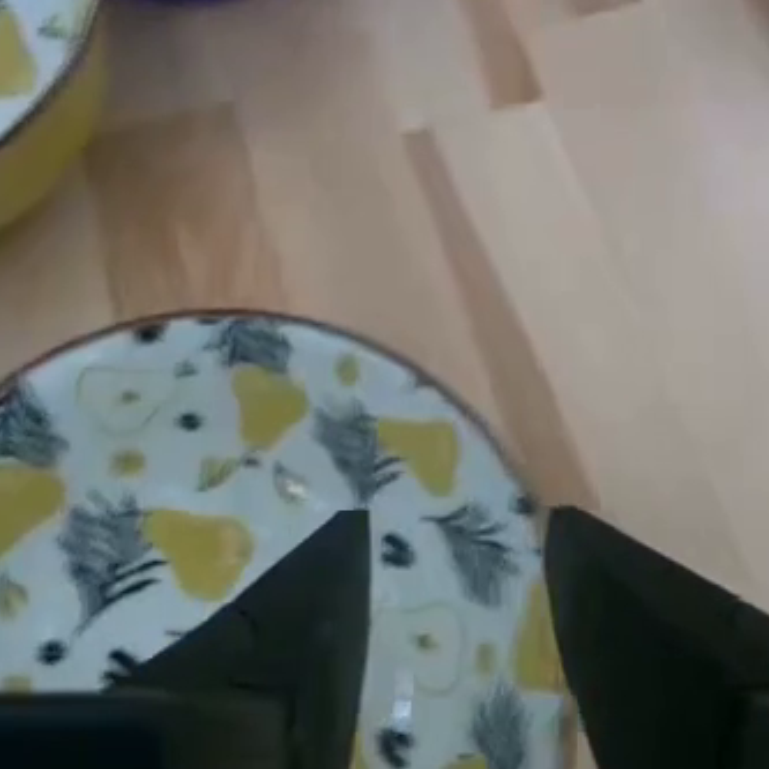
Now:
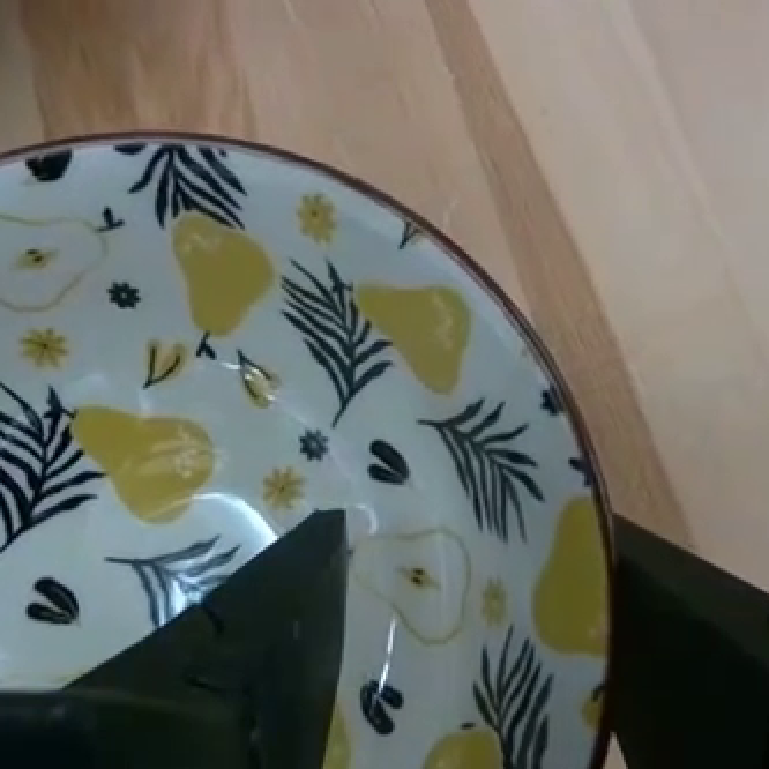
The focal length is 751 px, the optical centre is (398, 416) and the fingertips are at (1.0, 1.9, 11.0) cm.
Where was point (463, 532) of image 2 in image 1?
[457, 604]
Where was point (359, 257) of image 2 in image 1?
[378, 397]
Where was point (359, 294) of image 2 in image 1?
[378, 423]
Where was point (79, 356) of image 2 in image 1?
[152, 468]
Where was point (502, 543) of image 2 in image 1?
[487, 612]
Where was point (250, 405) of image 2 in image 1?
[282, 504]
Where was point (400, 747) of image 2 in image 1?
out of view
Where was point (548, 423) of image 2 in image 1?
[519, 522]
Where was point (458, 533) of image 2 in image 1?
[454, 605]
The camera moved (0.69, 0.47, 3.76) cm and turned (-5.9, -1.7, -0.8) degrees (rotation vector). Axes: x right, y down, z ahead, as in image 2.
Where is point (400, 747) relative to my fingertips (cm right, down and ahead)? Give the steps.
Same point in image 1: out of view, so can't triangulate
Estimated depth ≈ 11.4 cm
Right of the camera = (x - centre x) * depth / focal length = (400 - 398) * 11.4 / 751 = 0.0 cm
Down from the camera = (y - centre y) * depth / focal length = (747 - 416) * 11.4 / 751 = 5.0 cm
Offset = (right, down, depth) - fingertips = (0.0, 5.0, 11.4) - (1.0, 1.9, 11.0) = (-1.0, 3.1, 0.4) cm
If I closed now, would that point be between the fingertips? no
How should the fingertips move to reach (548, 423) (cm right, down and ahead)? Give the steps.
Same point in image 1: (519, 522)
Lens distortion: small
With the camera's turn undone = (519, 522) rotated by (5.9, 1.7, 0.8) degrees = (540, 446)
Shift in y = 446 - 423 = 23 px
Pixels from centre = 446 - 416 = 30 px
Depth = (focal length * move down - pixels from centre * move ahead) / shift = (751 * 0.47 - 30 * 3.76) / 23 = (352.97 - 112.8) / 23 = 240.17 / 23 = 10.4 cm
Right of the camera = (x - centre x) * depth / focal length = (548 - 398) * 10.4 / 751 = 2.1 cm
Down from the camera = (y - centre y) * depth / focal length = (423 - 416) * 10.4 / 751 = 0.1 cm
Offset = (right, down, depth) - fingertips = (2.1, 0.1, 10.4) - (1.0, 1.9, 11.0) = (1.1, -1.8, -0.6) cm
If I closed now, would that point be between the fingertips? no
